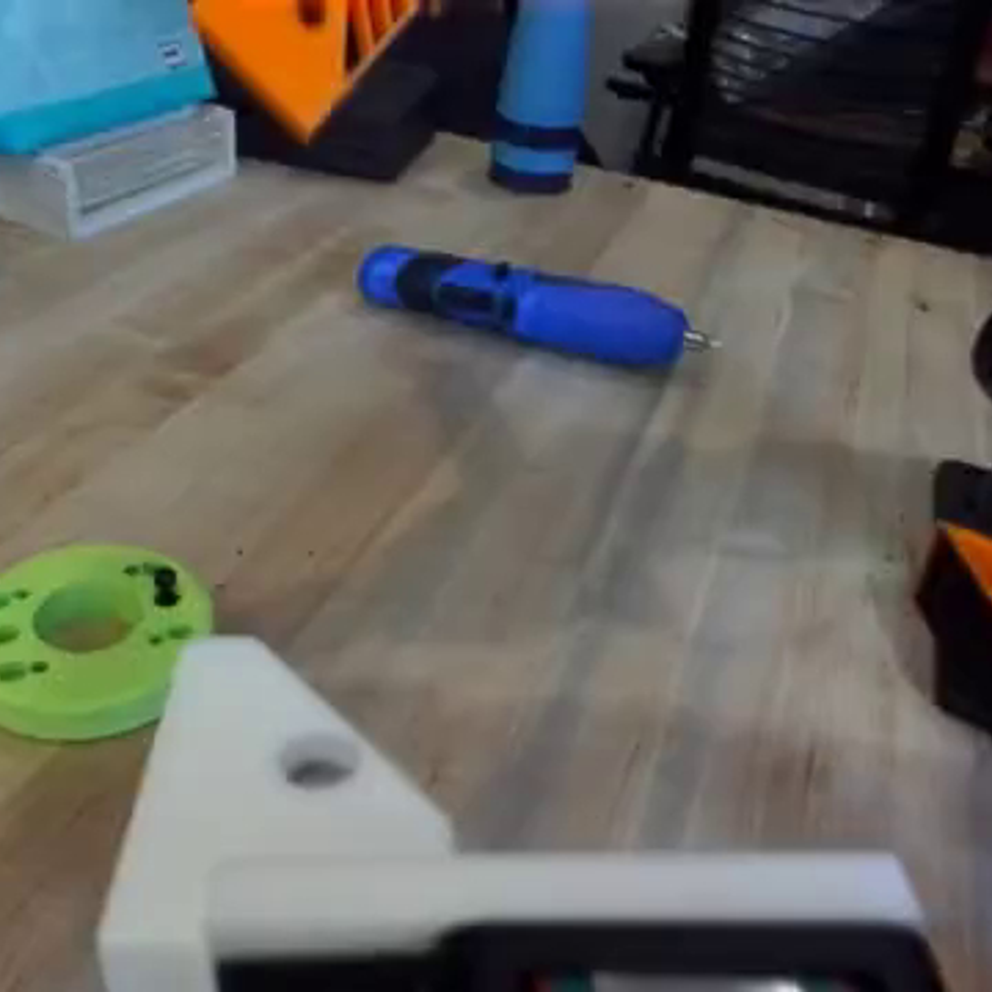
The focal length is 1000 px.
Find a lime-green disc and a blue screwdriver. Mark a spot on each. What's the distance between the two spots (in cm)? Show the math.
Lime-green disc: pixel (81, 624), depth ~ 39.1 cm
Blue screwdriver: pixel (607, 321), depth ~ 60.1 cm
Offset in the image plane ~ 28.4 cm
Depth offset = 60.1 - 39.1 = 21.0 cm
Distance = sqrt(offset in the image plane**2 + depth offset**2) = sqrt(28.4**2 + 21.0**2) = 35.3 cm
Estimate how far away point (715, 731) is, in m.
0.39
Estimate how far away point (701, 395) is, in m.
0.61
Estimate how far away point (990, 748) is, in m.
0.40
